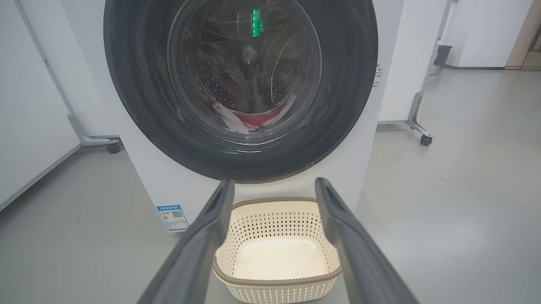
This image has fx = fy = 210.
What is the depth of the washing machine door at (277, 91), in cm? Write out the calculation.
True span ≈ 41.3 cm
Opposite edges: (117, 91), (370, 91)
Span in pixels = 370 - 117 = 253 px
Depth = focal length × true span / span in pixels = 210 × 41.3 / 253 = 34.3 cm
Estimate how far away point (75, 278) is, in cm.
43.9
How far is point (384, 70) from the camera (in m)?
0.359
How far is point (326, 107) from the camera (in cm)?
38.3
